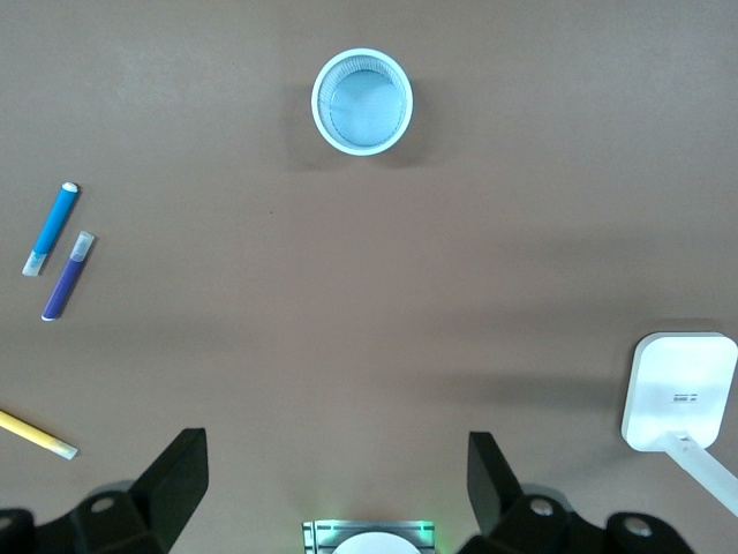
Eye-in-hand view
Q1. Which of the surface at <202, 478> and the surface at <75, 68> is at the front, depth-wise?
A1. surface at <202, 478>

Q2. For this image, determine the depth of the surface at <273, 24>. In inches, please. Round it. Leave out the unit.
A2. 18

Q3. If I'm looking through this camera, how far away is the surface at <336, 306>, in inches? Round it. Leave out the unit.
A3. 22

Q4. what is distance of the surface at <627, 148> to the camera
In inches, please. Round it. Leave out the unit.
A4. 19

